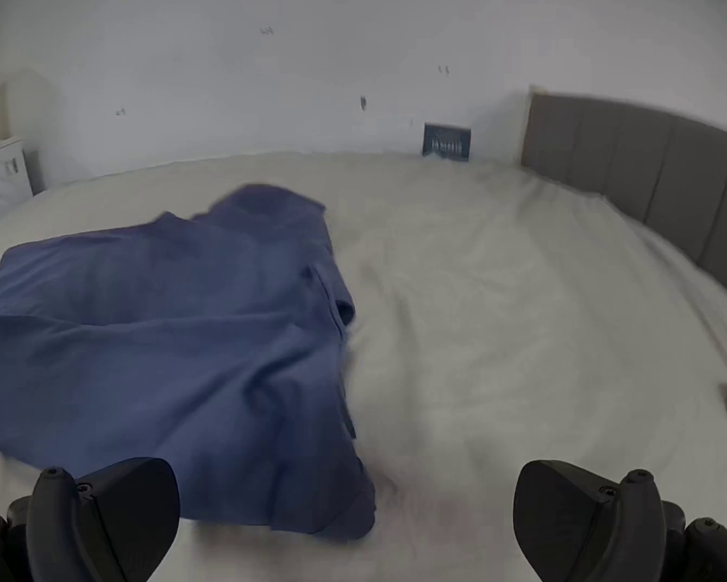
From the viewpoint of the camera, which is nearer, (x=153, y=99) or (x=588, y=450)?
(x=588, y=450)

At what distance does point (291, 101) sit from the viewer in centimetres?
94.7

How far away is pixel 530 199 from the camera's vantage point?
53.8 cm

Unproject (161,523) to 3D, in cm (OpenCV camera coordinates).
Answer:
(-5.5, 6.2, 5.5)

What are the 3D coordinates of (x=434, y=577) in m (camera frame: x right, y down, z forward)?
(0.036, 0.132, 0.099)

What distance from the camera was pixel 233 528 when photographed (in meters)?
0.11

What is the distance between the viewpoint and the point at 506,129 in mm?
1005

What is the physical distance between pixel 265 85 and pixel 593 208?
1.05m

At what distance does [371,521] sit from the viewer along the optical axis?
0.387 feet

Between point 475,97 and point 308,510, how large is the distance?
1.24 m

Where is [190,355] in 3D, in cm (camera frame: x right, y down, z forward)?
(-11.1, 4.0, 17.4)

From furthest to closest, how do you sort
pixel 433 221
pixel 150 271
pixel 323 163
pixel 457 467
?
1. pixel 323 163
2. pixel 433 221
3. pixel 150 271
4. pixel 457 467

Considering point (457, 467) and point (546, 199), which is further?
point (546, 199)

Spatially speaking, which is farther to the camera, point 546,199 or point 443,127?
point 443,127

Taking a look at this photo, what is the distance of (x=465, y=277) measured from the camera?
30.4 cm

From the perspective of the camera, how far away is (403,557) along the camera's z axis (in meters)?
0.11

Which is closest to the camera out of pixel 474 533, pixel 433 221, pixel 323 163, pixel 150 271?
pixel 474 533

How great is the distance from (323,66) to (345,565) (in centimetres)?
120.3

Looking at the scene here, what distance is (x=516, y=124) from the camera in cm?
98.7

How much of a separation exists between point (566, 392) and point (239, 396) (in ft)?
0.74

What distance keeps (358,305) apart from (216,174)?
0.62 meters

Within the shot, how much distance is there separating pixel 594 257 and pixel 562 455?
0.33 meters

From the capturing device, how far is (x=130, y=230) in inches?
13.37
